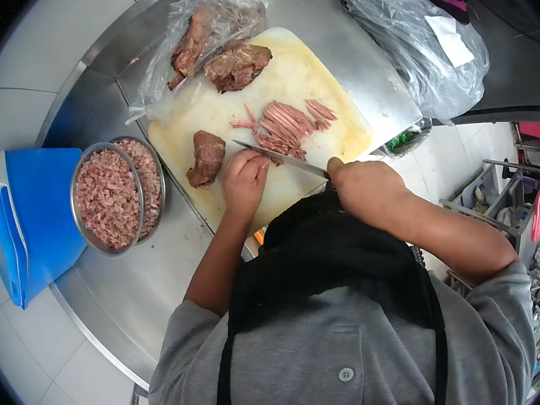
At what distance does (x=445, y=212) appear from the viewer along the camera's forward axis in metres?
0.182

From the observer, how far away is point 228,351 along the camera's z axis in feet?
0.531

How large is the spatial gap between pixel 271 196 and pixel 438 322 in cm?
35.4

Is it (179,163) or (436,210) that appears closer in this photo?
(436,210)

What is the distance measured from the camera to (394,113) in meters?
0.392

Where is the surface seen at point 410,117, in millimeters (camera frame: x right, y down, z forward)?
(339, -214, 390)

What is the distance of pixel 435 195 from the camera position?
1.214m

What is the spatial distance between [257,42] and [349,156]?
1.022 ft

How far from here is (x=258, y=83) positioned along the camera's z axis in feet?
1.207

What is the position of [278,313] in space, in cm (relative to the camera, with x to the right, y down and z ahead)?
(0.8, 11.9, 20.0)

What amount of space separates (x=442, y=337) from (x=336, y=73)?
1.611ft

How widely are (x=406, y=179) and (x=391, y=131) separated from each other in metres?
1.087

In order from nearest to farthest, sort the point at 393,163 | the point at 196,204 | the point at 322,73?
the point at 322,73 < the point at 196,204 < the point at 393,163

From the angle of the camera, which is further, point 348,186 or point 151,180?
point 151,180

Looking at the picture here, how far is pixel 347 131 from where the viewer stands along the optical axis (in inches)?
15.01

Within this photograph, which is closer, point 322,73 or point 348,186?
point 348,186

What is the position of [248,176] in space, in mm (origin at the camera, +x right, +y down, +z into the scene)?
(-36, -44, 347)

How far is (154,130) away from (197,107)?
114 millimetres

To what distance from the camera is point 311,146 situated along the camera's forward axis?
393mm

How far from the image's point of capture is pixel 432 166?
3.832ft

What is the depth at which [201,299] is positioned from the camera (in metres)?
0.323

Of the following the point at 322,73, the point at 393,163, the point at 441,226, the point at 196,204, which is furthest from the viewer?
the point at 393,163

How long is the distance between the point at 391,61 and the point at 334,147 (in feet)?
0.996
